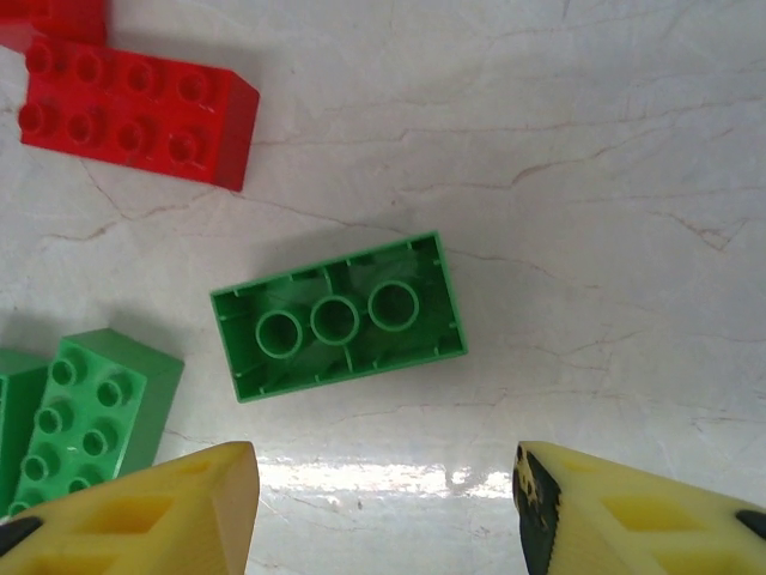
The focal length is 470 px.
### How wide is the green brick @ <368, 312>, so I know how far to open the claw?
1.2 inches

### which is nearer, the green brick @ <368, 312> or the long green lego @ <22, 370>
The green brick

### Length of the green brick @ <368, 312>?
2.6 inches

